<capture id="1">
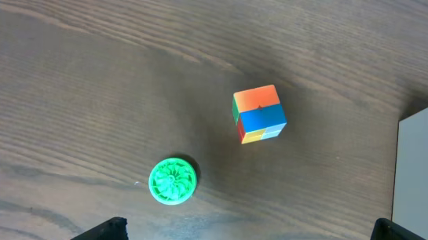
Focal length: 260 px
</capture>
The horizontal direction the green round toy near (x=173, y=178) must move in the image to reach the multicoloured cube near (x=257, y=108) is right.
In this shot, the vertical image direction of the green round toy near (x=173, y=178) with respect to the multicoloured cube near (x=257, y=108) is down.
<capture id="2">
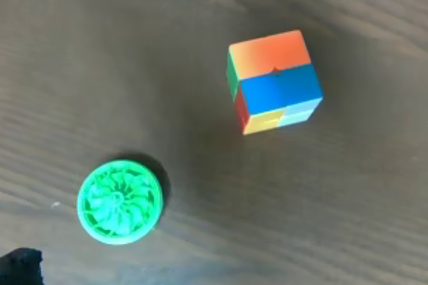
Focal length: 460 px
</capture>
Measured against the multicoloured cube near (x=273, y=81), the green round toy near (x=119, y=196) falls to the left in the image.
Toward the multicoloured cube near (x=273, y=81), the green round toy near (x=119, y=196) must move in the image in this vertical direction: up.
